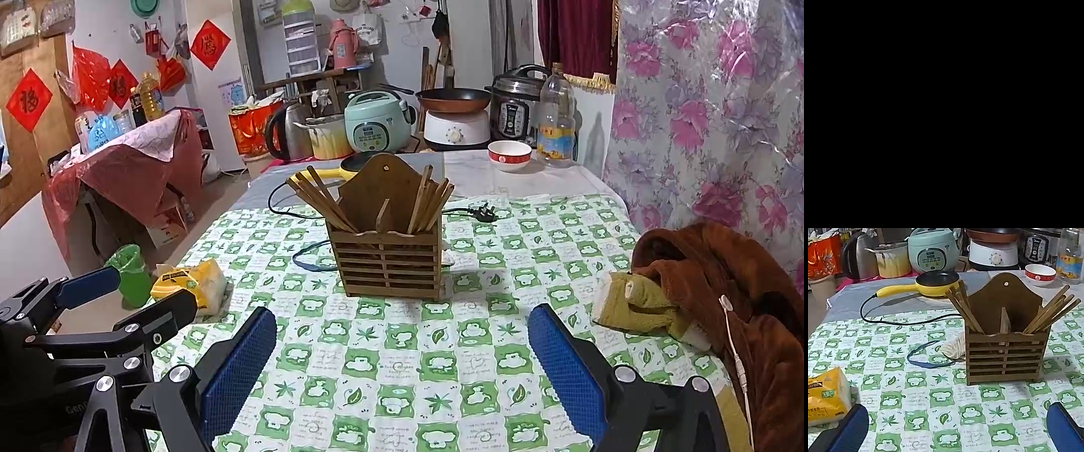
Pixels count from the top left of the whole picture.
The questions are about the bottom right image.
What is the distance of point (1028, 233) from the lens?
894 millimetres

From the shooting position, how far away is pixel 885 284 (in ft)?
2.839

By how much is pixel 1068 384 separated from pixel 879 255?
2.916 feet

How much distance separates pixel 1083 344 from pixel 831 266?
73.98 inches

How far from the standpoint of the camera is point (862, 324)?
62.9 centimetres

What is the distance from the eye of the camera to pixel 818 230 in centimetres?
176.7

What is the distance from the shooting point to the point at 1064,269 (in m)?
0.790

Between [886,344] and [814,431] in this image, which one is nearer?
[814,431]

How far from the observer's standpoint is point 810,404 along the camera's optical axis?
336 mm

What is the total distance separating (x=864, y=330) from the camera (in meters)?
0.602

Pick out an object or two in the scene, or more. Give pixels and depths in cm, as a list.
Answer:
- green-and-white checked tablecloth (957,443): 33.6 cm
- small yellow pan (934,283): 73.4 cm
- brown slatted wooden utensil holder (1006,345): 37.9 cm
- yellow tissue pack (817,396): 34.5 cm

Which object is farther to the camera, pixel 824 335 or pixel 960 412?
pixel 824 335

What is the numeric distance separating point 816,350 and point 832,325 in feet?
0.397

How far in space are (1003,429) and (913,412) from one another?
0.511 feet

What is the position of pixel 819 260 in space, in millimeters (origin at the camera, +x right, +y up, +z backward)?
(-1068, 667, -1656)

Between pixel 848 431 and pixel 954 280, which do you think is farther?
pixel 954 280

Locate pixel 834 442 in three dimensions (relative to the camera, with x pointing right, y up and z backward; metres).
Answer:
(-0.047, -0.042, -0.081)

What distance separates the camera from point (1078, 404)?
366 mm
